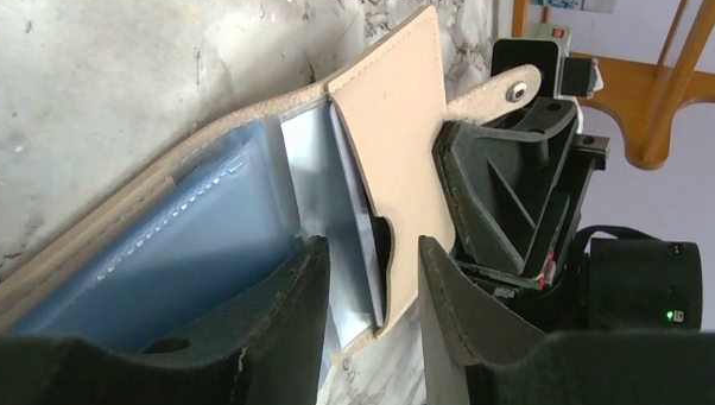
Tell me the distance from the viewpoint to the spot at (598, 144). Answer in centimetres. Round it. Its depth is about 25 centimetres.
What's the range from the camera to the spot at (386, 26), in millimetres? Approximately 201 millimetres.
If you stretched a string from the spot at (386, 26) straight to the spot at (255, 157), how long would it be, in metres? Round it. Approximately 0.11 metres.
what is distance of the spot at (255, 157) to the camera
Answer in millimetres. Looks like 120 millimetres.
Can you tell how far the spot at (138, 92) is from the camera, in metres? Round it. Close to 0.10 metres.
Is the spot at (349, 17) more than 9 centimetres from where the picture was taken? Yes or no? yes
